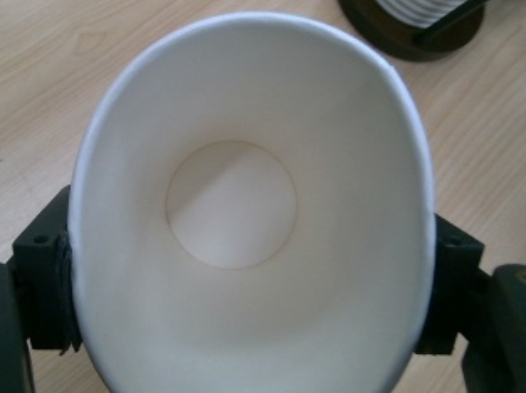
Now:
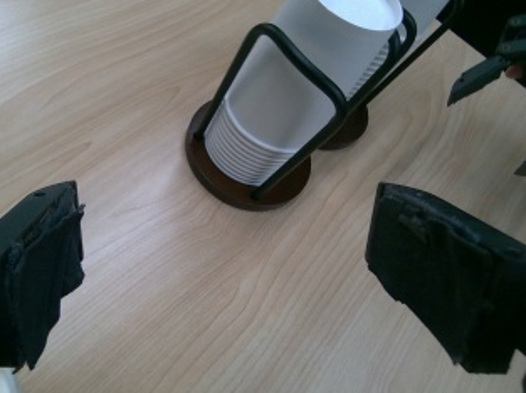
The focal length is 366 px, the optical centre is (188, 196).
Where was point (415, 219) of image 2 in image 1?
on the gripper
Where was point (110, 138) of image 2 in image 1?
out of view
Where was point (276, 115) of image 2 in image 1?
out of view
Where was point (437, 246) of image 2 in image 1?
on the gripper
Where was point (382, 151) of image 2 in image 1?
out of view
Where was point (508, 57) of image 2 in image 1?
out of view
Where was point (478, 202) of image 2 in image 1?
out of view
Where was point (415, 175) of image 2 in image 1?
out of view
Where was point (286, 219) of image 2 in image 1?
[445, 74]
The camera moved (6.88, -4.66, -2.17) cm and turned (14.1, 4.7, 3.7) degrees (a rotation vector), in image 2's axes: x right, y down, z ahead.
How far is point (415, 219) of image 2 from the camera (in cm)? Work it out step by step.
Match in image 1: it moves with the camera, so can't triangulate
Depth by eye ≈ 8.1 cm
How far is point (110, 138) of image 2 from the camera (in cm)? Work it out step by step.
Match in image 1: out of view, so can't triangulate
Depth by eye ≈ 28.4 cm
